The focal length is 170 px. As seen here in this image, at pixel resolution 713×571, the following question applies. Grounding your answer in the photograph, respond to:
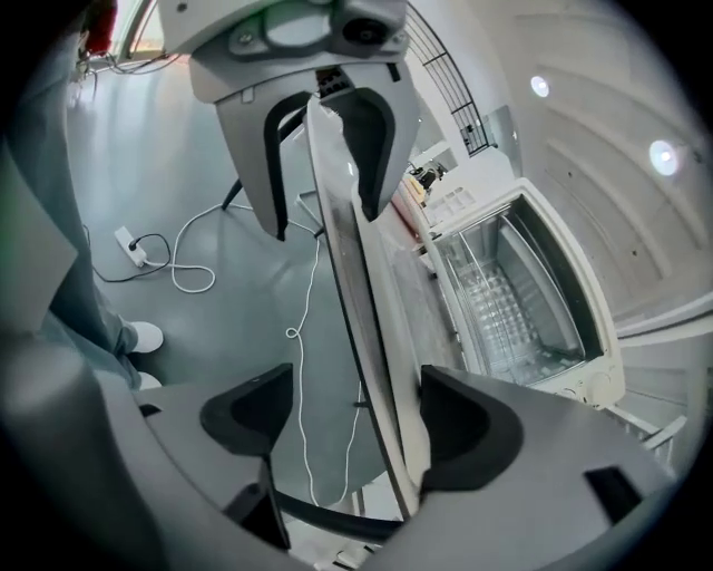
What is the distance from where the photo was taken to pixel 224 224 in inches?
26.62

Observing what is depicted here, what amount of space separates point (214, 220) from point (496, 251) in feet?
3.66

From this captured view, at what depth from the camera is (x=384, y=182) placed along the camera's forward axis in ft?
0.37

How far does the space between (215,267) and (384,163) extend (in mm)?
774

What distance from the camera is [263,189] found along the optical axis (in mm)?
99

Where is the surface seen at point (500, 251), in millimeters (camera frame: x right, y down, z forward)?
(359, -81, 336)

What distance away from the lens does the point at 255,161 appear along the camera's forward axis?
84 millimetres

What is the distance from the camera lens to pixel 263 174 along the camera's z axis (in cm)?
9.2

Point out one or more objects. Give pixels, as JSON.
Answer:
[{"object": "white toaster oven", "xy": [525, 291]}, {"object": "white cable", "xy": [168, 262]}]

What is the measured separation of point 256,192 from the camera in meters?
0.10

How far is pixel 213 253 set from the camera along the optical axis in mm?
598

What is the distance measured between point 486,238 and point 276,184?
0.43 metres

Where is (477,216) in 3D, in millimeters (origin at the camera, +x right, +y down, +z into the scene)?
(240, -132, 276)

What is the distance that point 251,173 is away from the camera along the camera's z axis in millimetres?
90

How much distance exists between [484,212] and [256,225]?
94.0 centimetres
